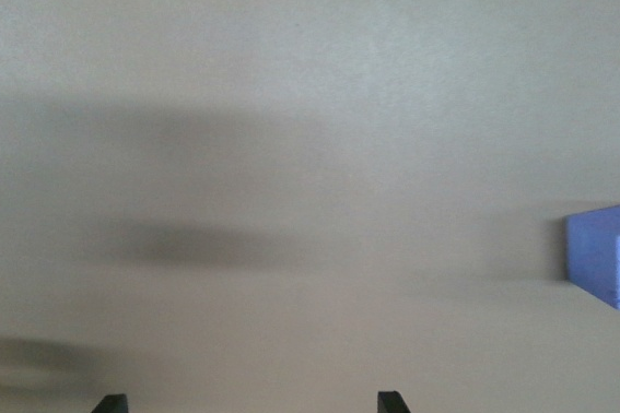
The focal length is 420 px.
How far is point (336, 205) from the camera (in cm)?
35.2
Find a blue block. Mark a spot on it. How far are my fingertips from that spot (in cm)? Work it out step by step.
Where the fingertips would meet: at (254, 398), depth ≈ 16.4 cm
Blue block: at (599, 232), depth ≈ 31.9 cm
Forward = object depth - fingertip depth = 31.9 - 16.4 = 15.5 cm
Right of the fingertips ≈ 25.3 cm
Down from the fingertips ≈ -6.9 cm
Distance = √(forward² + right² + down²) = √(15.5² + 25.3² + (-6.9)²) = 30.5 cm
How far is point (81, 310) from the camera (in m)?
0.384
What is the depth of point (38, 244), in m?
0.363
